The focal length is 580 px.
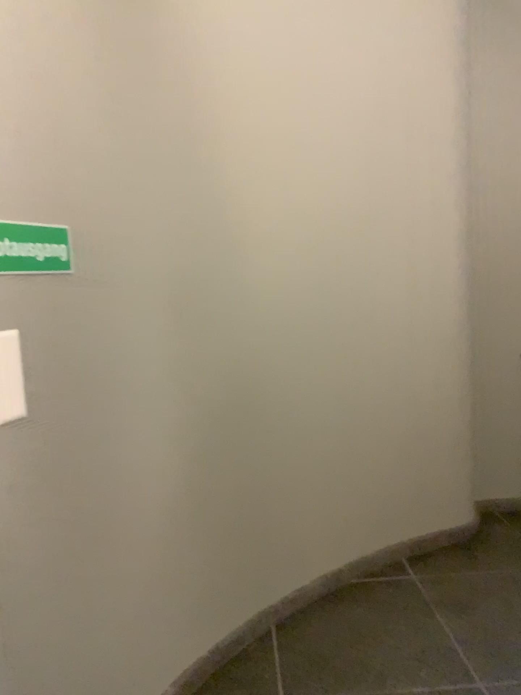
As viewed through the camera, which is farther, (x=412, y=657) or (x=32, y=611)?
(x=412, y=657)

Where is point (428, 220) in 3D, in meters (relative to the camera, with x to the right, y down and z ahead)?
(0.82, -0.58, 2.84)

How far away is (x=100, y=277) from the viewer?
164 cm

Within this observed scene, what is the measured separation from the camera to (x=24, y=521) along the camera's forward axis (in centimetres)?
139

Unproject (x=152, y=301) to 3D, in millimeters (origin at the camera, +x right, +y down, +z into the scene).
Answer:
(-337, -121, 1833)

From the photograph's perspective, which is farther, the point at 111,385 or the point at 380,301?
the point at 380,301

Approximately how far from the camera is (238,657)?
2178mm

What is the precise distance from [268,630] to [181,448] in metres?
0.86

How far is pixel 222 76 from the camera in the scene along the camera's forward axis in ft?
6.82

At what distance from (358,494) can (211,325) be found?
3.94ft

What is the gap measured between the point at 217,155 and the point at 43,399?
43.2 inches

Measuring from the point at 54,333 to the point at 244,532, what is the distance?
121 centimetres

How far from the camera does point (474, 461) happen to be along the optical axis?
122 inches

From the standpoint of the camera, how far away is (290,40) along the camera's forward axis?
229 centimetres

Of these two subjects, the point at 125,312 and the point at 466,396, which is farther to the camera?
the point at 466,396

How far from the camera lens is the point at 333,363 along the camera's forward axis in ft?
8.50

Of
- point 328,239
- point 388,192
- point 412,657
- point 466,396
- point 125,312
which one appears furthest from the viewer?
point 466,396

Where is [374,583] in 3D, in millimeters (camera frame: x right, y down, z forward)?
(516, 1093, 2619)

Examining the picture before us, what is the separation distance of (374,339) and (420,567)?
1107 mm

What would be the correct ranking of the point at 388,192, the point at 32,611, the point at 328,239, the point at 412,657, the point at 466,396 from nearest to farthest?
the point at 32,611, the point at 412,657, the point at 328,239, the point at 388,192, the point at 466,396

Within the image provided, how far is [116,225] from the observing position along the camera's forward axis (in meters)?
1.69

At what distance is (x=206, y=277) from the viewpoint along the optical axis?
2.05m

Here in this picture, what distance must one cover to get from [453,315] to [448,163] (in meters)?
0.75
